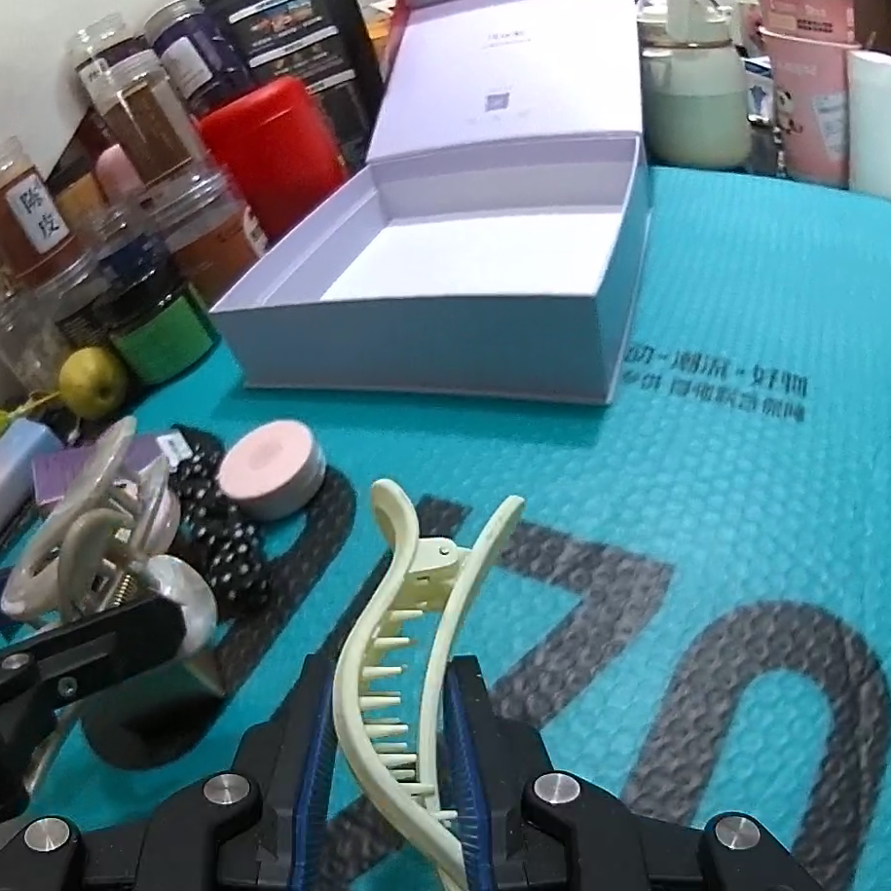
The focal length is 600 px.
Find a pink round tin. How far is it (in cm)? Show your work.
Pixel: (273, 469)
Opposite edges: (229, 498), (318, 444)
Size in the image = sqrt((318 - 229)^2 + (498 - 444)^2) = 104 px
Physical size ≈ 4.8 cm
Distance from the camera = focal length * physical size / size in the image = 600 * 4.8 / 104 = 27.7 cm
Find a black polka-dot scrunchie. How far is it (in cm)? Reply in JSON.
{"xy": [222, 540], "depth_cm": 25.3}
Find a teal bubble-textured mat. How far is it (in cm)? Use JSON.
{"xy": [842, 472], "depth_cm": 19.2}
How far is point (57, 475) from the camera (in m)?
0.284
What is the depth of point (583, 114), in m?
0.342
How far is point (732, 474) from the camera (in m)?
0.211
